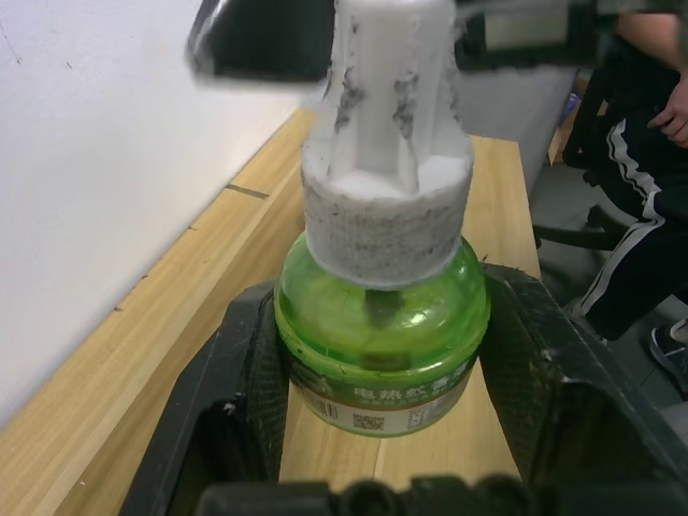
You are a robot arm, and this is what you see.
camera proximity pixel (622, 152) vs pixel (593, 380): pixel (593, 380)
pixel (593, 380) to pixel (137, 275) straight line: 14 inches
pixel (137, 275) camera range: 13 inches
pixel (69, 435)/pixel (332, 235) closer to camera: pixel (332, 235)
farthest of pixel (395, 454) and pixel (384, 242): pixel (395, 454)
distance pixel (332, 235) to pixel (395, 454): 8 inches
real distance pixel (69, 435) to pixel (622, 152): 41 inches
